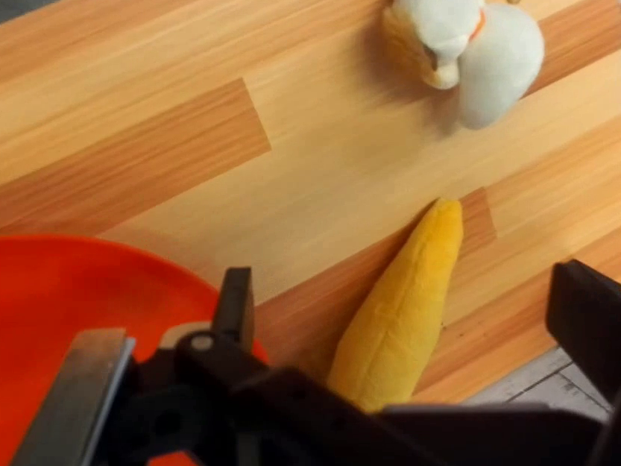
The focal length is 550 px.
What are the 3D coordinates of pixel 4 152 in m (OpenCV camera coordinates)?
(-0.108, -0.028, 0.192)

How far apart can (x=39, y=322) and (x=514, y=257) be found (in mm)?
221

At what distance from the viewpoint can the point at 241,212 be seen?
0.227 m

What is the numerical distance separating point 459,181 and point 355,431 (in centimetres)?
19.4

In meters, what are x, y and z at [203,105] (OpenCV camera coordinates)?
(-0.041, -0.049, 0.208)

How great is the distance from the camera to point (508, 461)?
82mm

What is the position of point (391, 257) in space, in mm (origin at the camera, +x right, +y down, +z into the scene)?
(38, 12, 257)

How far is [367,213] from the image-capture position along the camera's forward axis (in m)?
0.245

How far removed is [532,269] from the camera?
28.6 centimetres

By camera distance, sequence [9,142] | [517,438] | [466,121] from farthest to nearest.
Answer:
1. [466,121]
2. [9,142]
3. [517,438]

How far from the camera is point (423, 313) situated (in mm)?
234

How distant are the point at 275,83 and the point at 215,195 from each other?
5.1cm

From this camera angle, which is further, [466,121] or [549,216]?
[549,216]

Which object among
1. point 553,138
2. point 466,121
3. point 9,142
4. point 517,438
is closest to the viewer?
point 517,438

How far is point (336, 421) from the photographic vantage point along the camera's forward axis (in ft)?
0.267

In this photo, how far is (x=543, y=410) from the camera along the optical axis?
9.2cm

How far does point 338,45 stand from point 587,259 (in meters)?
0.183

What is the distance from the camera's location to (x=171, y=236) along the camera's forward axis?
0.221m

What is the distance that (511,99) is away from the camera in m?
0.207

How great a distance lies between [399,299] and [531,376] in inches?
4.47

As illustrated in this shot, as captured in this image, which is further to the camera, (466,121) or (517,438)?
(466,121)

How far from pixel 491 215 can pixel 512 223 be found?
0.045ft

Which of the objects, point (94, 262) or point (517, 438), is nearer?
point (517, 438)
